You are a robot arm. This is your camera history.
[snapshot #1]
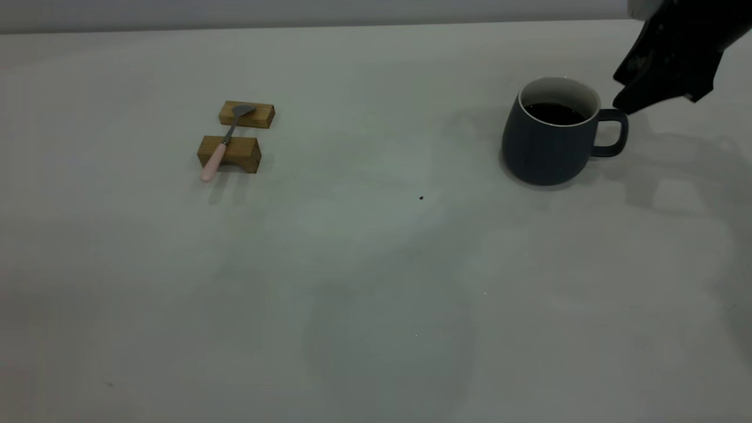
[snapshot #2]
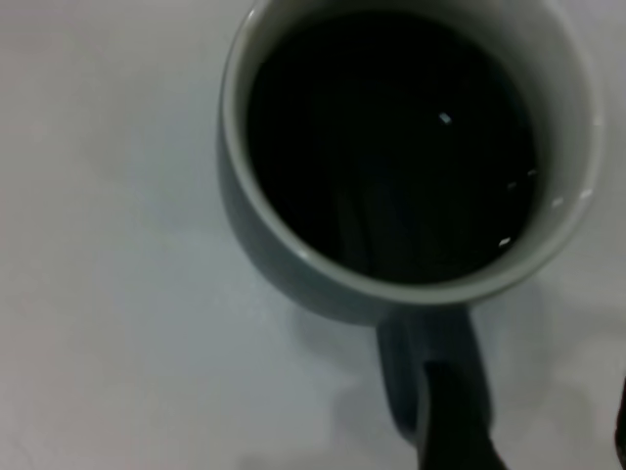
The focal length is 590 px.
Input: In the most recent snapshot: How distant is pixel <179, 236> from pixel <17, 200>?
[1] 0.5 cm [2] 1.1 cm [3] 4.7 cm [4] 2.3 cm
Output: 3
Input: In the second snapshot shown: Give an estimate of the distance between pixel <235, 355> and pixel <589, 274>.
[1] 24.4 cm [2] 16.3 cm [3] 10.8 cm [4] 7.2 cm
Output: 3
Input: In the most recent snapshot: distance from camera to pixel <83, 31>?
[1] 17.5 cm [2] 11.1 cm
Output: 1
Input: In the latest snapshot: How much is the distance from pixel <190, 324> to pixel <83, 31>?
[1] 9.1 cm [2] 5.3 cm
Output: 1
